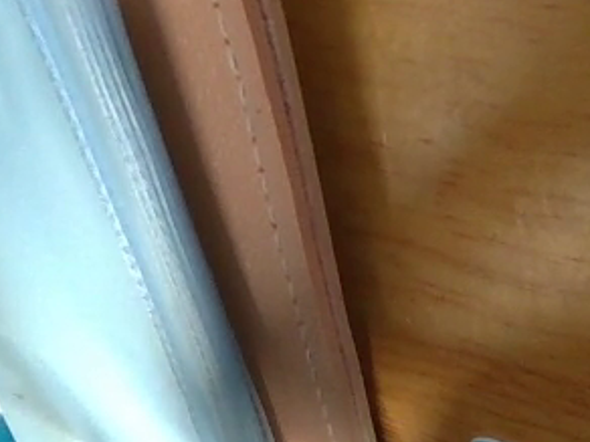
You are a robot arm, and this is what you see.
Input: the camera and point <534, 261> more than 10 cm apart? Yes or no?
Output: no
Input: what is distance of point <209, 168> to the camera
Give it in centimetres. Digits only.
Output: 7.3
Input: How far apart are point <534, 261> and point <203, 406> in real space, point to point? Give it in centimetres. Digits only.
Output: 4.3
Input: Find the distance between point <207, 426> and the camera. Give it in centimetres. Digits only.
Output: 9.2
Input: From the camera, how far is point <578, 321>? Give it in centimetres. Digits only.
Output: 6.5
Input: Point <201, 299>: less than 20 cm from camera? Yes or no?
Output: yes
